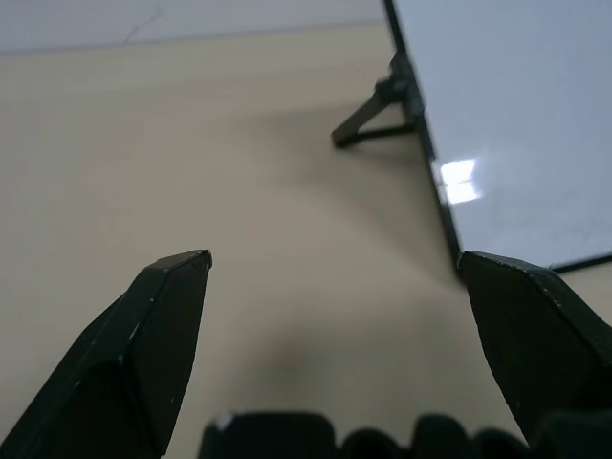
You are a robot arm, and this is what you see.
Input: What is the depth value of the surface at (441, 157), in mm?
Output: 179 millimeters, roughly.
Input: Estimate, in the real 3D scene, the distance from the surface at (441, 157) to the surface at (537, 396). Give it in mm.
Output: The distance is about 129 millimeters.
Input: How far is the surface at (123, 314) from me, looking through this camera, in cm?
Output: Its depth is about 6.5 centimeters.
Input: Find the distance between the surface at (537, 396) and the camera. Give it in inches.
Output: That's 2.8 inches.
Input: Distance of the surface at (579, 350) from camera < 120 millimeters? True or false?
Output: True
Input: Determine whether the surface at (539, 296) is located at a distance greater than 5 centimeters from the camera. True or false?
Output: True
